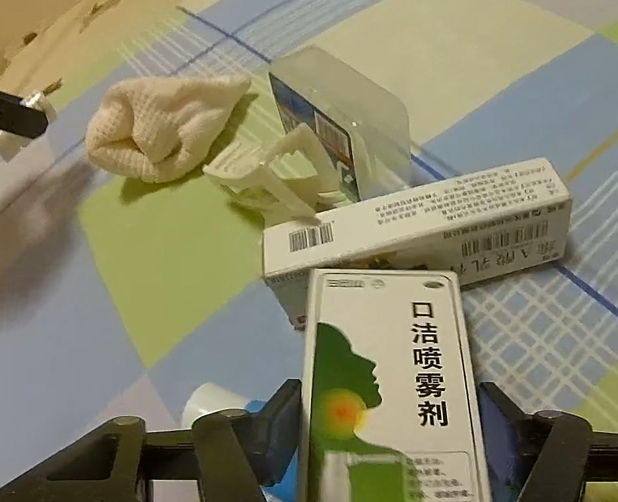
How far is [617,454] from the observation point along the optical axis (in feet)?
0.24

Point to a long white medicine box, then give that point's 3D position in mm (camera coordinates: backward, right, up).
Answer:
(424, 222), at (-181, 44, 11)

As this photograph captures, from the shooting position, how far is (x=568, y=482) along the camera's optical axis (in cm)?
6.2

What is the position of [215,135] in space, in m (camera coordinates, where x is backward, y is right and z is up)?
(-0.290, -0.058, 0.070)

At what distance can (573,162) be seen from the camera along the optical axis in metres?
0.22

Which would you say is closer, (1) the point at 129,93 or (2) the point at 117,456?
(2) the point at 117,456

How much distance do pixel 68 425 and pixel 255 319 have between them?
0.382 ft

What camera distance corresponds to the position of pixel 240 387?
208 mm

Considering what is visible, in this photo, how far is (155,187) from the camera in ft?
0.96

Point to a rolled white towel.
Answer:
(162,125)

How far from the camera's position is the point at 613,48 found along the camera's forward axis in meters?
0.26

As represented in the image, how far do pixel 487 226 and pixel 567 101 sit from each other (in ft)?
0.44

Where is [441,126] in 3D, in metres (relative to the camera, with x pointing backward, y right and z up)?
(-0.259, 0.072, 0.070)

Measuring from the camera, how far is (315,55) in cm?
23.9

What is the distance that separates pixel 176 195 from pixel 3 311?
14.4 cm

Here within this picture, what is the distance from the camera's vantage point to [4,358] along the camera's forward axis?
25.6 centimetres

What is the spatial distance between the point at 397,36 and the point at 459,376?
0.27 m

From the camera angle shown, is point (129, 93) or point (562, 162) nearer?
point (562, 162)

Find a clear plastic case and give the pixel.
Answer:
(340, 117)

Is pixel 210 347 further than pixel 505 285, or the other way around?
pixel 210 347
